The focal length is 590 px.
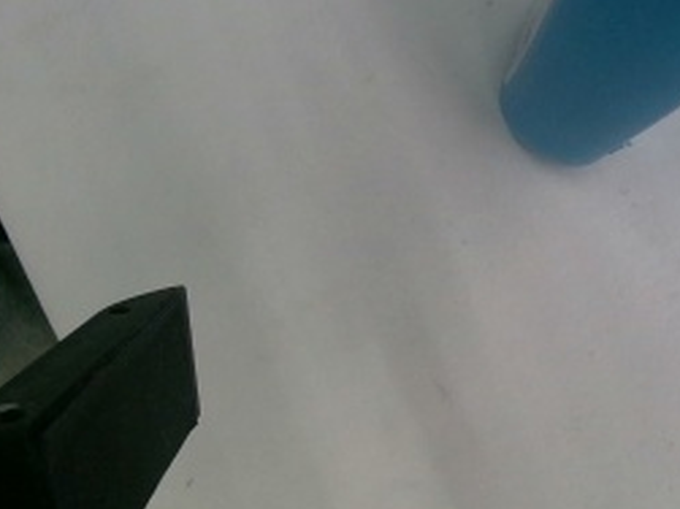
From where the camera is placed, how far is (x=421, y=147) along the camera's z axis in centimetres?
20.5

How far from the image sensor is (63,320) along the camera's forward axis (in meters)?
0.217

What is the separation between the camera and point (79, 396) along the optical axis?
0.225 feet

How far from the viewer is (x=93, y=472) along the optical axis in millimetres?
70

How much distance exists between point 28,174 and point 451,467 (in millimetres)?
181

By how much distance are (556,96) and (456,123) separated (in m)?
0.058

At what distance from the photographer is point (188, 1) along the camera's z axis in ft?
0.705

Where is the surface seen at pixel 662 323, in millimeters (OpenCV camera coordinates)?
(113, 24, 194)

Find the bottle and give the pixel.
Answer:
(656, 50)

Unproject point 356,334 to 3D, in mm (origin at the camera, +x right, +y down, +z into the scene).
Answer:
(6, 28, 205)

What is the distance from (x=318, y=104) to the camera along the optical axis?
20.9 centimetres

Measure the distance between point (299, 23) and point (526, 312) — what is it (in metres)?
0.129

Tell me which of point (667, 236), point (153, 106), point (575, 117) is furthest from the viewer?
point (153, 106)

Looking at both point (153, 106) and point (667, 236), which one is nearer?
point (667, 236)

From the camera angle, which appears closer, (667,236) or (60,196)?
(667,236)

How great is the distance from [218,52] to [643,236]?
0.162m

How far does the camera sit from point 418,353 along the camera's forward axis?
0.203m

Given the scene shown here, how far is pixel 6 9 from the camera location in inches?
8.73
